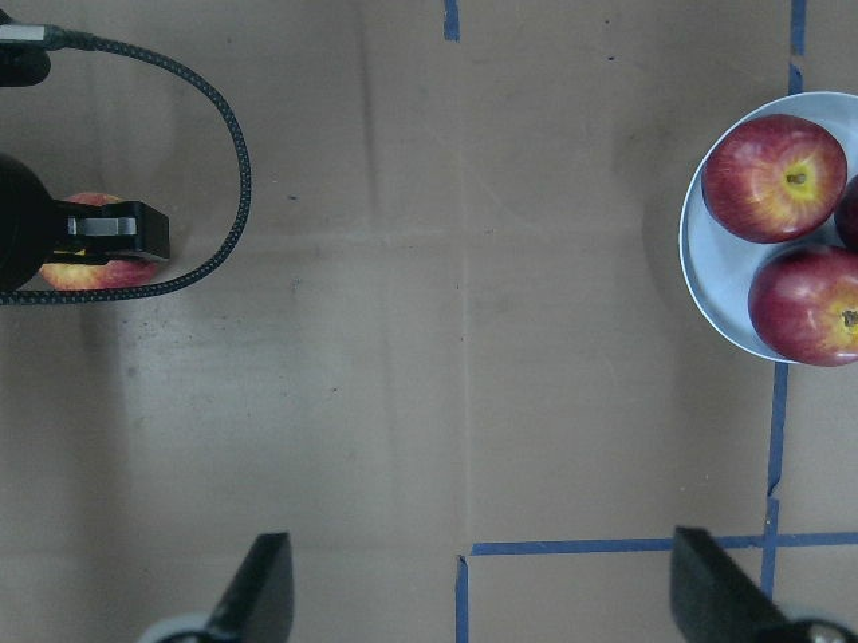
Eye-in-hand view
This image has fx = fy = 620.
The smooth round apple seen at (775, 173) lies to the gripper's right.
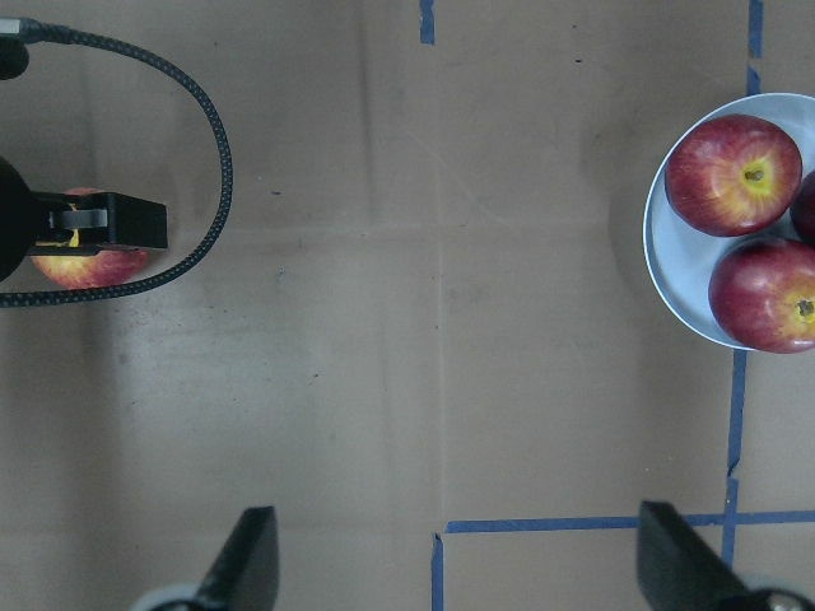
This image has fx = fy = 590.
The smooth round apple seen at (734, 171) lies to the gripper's right.
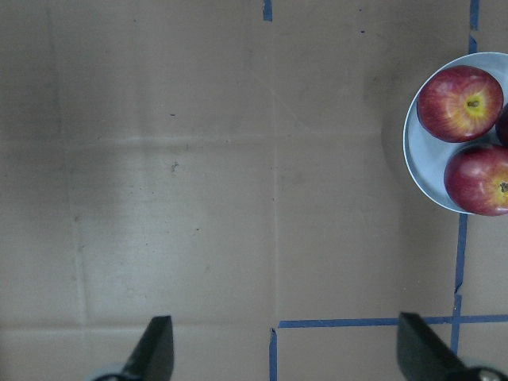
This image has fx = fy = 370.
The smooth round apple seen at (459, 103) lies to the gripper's right.
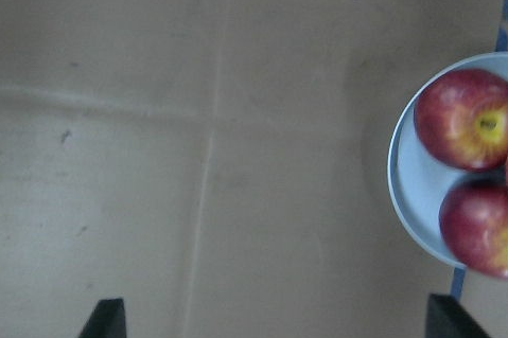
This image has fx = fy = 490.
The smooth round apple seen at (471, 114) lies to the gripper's right.
